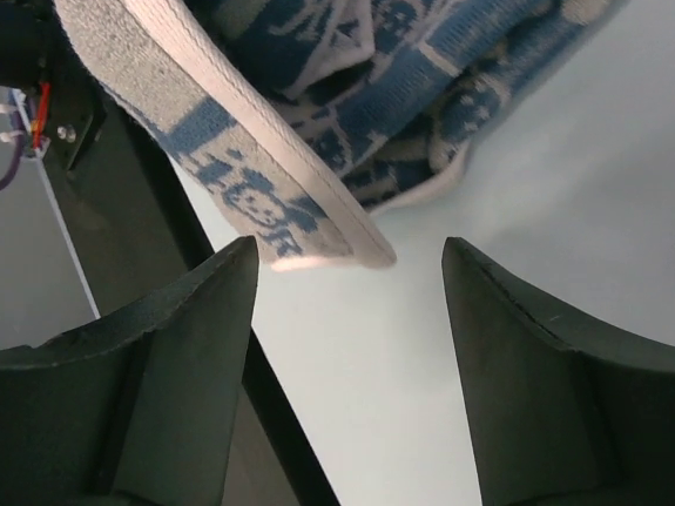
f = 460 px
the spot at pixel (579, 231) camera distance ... 16.7 centimeters.
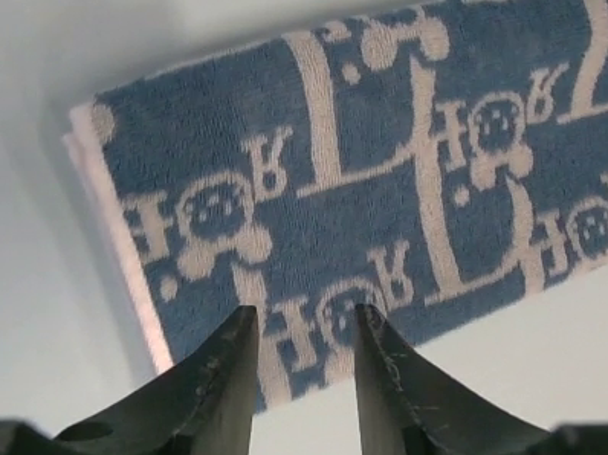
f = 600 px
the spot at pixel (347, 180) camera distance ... 21.3 centimeters.
